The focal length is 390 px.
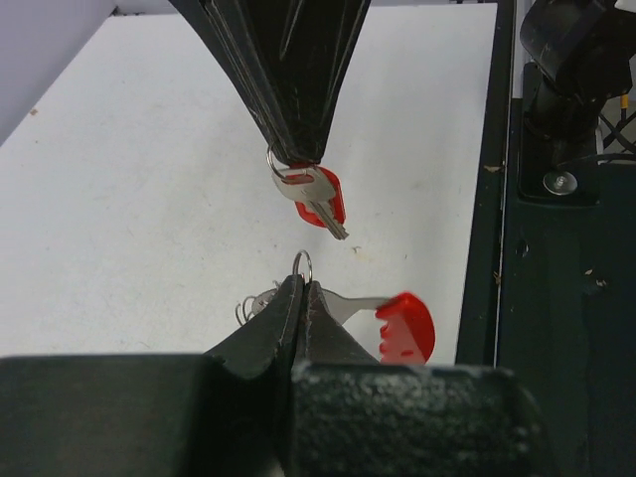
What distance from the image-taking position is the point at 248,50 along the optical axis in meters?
0.129

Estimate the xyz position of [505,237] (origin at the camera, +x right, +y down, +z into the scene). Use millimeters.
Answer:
(181, -6, 371)

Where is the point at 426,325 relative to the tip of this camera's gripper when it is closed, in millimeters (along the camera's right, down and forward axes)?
(60, 24, 45)

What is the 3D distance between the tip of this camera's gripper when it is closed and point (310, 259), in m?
0.248

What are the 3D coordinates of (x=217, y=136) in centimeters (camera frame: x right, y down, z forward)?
(-13.1, -14.1, 51.7)

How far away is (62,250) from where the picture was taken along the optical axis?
47.1cm

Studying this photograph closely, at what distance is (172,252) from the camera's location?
1.432 ft

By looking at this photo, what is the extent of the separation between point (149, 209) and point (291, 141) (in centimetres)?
39.4

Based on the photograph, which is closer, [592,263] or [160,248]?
[592,263]

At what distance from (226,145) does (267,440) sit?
483mm

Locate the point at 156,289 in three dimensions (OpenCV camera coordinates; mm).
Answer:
(-171, 50, 417)

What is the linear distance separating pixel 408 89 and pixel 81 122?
0.488 m

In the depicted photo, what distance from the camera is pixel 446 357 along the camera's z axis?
32.6 cm

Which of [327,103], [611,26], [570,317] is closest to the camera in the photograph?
[327,103]

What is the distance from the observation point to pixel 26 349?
16.19 inches

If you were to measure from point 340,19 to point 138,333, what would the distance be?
361 mm

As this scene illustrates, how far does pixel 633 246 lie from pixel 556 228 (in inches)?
2.38

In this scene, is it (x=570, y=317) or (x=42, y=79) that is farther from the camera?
(x=42, y=79)

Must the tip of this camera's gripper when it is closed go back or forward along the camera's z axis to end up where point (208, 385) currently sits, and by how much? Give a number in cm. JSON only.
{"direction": "back", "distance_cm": 11.1}

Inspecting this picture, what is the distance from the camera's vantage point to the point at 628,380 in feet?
0.952

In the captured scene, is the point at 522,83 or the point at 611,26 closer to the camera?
the point at 611,26

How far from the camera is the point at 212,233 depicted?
439mm

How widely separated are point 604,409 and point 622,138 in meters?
0.267

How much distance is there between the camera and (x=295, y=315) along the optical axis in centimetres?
10.5

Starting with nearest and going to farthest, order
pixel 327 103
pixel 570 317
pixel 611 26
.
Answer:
pixel 327 103 < pixel 611 26 < pixel 570 317

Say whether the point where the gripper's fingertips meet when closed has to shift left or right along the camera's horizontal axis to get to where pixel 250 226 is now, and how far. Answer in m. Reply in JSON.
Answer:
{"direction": "left", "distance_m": 0.067}

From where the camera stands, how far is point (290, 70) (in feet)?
0.438
